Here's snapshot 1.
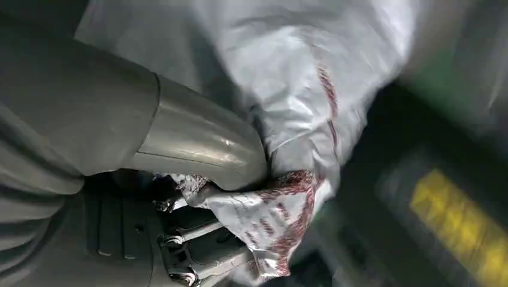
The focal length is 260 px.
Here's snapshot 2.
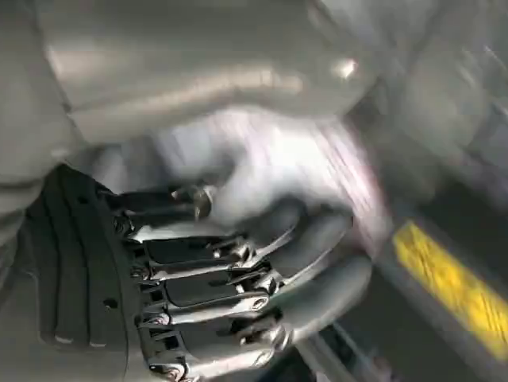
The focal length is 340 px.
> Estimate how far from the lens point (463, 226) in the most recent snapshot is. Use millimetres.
255
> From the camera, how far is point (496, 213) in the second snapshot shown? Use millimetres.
249
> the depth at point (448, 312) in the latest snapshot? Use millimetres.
242
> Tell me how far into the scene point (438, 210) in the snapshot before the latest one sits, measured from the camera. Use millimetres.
235
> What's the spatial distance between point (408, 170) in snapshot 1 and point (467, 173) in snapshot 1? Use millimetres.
47
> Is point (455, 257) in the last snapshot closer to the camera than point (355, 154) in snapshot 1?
Yes.
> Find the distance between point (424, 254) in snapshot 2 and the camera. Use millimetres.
260
